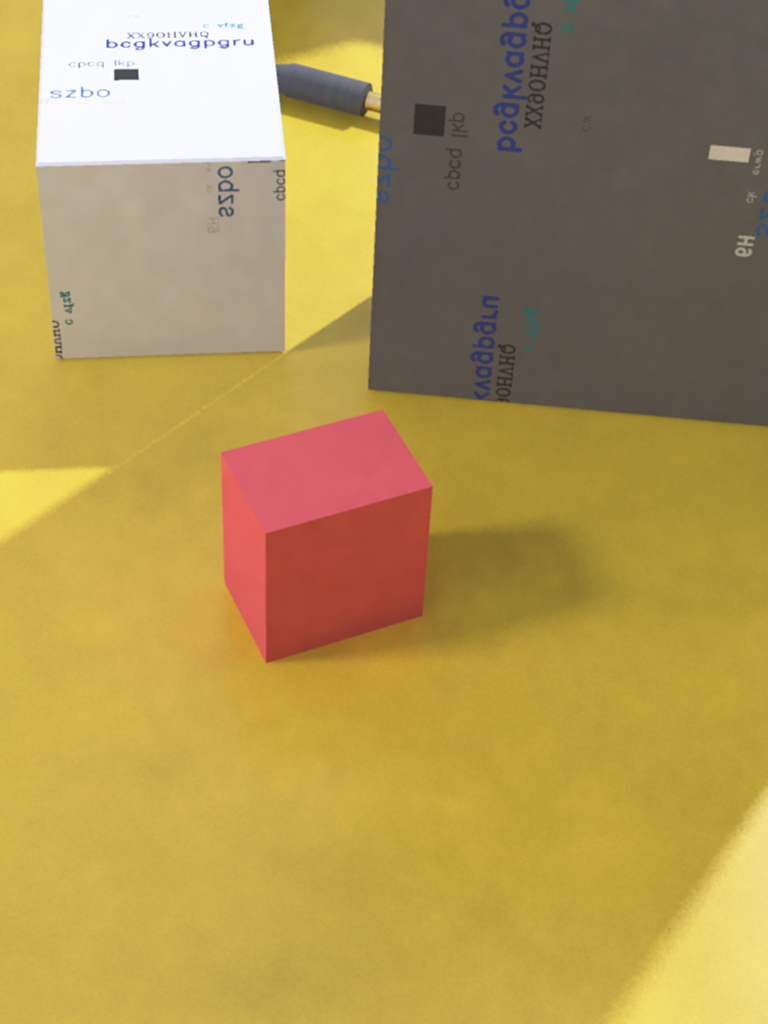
[request] Which of these is closer to the viewer: the plug at pixel 327,89 or the box at pixel 161,177? Answer in a sentence.
[reply] The box is closer to the camera.
[request] Camera distance of the block at pixel 325,534? I need it in cm. Tell me briefly.
[reply] Maybe 46.3cm.
[request] Camera distance of the surface at 167,289? I need it in cm. Answer in a sentence.
[reply] It's about 55.1cm away.
[request] Distance from the box at pixel 161,177 to the surface at 726,196? I need it in cm. Tell me briefly.
[reply] Estimated: 15.1cm.
